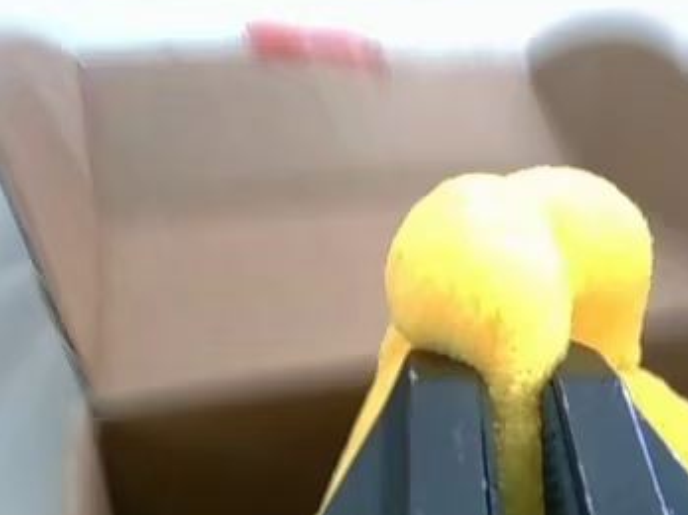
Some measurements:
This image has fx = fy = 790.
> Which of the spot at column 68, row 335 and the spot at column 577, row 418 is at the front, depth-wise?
spot at column 577, row 418
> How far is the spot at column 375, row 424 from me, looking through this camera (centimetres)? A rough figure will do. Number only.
8
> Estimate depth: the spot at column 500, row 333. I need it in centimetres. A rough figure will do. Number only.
8
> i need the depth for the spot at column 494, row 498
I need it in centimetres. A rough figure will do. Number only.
6
